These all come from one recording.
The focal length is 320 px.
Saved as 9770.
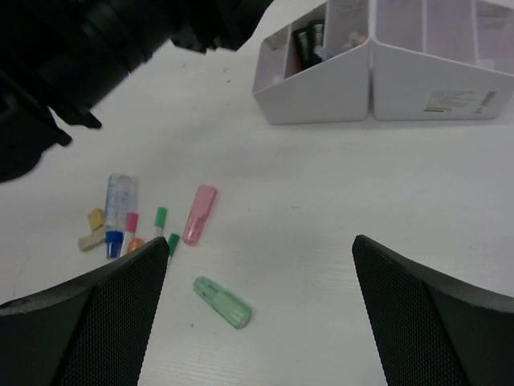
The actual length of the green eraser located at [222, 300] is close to 0.085 metres.
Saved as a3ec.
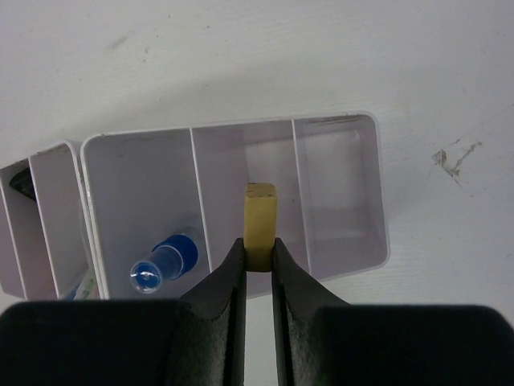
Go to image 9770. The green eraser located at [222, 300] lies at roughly 0.378 metres from the camera.
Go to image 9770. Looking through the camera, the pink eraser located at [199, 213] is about 0.430 metres away.
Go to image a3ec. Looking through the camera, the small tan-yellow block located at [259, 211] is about 0.124 metres away.
